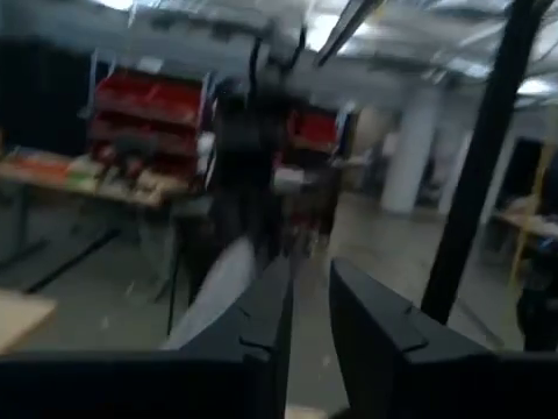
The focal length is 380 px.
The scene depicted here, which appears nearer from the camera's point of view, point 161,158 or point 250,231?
point 250,231

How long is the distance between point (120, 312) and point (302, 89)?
270.0cm

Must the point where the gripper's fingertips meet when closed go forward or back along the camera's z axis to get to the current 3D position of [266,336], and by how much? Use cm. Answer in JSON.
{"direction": "back", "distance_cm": 4.6}

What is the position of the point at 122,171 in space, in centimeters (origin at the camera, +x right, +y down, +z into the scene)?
(-125.4, -30.2, 303.1)

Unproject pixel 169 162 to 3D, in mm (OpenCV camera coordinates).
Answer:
(-1066, -455, 3671)

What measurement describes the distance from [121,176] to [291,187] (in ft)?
9.72

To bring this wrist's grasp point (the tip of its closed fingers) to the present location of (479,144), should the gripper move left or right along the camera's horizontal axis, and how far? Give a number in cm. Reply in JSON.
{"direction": "right", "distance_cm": 25.8}

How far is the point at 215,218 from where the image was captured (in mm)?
382

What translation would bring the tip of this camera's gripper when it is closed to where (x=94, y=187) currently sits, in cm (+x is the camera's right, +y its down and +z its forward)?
(-137.7, -17.8, 268.9)

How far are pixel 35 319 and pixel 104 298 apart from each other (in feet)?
6.71

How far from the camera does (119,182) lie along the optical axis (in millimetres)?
2975

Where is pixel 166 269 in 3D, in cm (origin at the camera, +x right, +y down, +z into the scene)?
(-100.6, 53.9, 338.3)

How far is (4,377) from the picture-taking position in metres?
0.04

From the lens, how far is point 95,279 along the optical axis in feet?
10.08

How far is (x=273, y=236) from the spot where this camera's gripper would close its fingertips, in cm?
27.4

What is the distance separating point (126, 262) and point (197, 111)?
5.476 feet

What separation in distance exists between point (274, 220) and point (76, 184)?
112.40 inches

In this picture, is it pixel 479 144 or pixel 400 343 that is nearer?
pixel 400 343

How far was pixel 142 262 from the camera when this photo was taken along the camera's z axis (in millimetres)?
3550

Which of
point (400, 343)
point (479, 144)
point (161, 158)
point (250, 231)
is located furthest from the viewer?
point (161, 158)

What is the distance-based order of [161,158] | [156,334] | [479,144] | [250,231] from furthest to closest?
[161,158], [156,334], [479,144], [250,231]

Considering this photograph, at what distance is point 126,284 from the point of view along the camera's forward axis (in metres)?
3.08

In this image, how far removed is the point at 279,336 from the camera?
6.5 centimetres

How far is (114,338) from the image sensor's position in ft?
7.84

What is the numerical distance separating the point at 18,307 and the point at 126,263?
2.60m

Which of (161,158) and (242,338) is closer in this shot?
(242,338)

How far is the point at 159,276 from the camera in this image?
10.974ft
